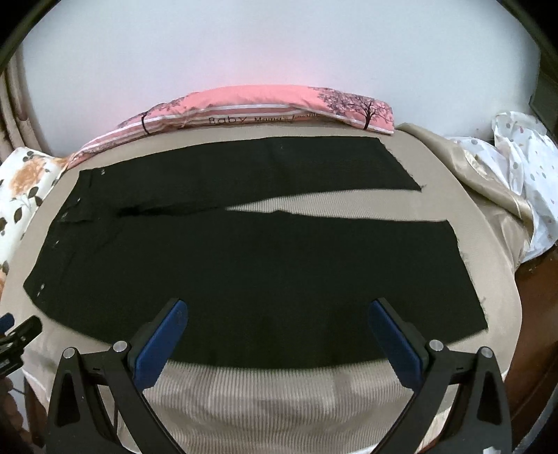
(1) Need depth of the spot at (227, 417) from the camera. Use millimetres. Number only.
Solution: 138
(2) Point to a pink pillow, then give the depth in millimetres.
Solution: (264, 108), 430 millimetres
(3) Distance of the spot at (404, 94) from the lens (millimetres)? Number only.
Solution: 517
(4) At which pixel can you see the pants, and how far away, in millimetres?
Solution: (243, 265), 240 millimetres
